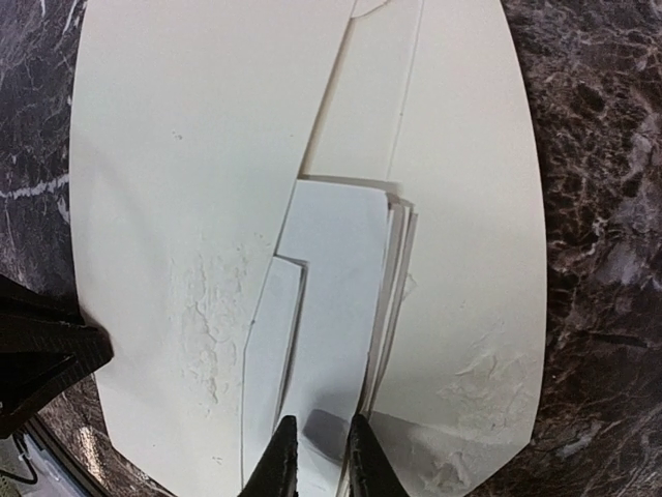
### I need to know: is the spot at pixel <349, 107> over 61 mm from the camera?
yes

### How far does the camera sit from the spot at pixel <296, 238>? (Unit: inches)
3.6 in

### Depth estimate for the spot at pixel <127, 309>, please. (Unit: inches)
5.1 in

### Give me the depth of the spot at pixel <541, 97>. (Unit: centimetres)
6.6 cm

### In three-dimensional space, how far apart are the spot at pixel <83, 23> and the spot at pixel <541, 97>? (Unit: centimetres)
20.3 cm

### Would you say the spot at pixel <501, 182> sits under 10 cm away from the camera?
yes

